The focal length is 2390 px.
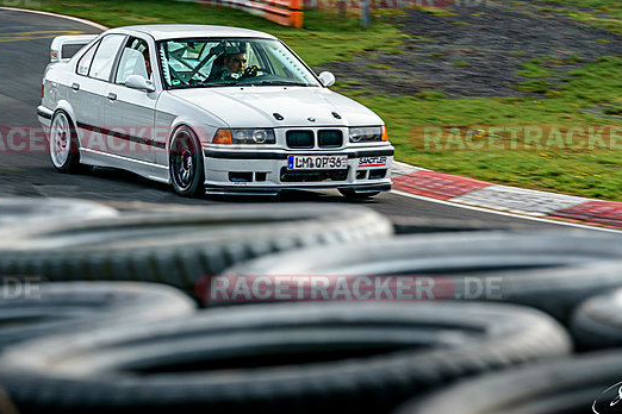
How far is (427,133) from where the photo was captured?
29877mm

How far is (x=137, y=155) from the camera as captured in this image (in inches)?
855

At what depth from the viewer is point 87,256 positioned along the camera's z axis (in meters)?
9.06

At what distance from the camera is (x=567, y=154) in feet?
92.2

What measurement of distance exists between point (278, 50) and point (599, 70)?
55.1ft

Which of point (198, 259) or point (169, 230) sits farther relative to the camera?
point (169, 230)

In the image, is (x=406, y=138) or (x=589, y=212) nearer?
(x=589, y=212)

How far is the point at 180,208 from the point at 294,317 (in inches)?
174

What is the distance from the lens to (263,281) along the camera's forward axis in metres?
8.09

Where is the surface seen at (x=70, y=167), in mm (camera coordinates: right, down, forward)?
(-2364, -393, 23613)

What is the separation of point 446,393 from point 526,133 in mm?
24646

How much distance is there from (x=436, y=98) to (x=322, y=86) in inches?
461

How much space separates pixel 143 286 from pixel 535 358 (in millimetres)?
2144

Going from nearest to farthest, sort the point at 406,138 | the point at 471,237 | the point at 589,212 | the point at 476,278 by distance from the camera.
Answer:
the point at 476,278, the point at 471,237, the point at 589,212, the point at 406,138

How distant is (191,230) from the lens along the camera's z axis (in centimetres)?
1052

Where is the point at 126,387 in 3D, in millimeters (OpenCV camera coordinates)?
(-465, 456, 6063)

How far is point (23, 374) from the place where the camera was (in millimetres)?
6442

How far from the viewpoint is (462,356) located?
6.26 metres

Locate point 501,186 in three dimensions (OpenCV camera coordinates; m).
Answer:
(1.93, -0.21, 24.25)

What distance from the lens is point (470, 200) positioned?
22.9 meters

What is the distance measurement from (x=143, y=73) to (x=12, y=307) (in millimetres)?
14380

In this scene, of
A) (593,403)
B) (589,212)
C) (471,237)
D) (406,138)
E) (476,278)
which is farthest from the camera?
(406,138)
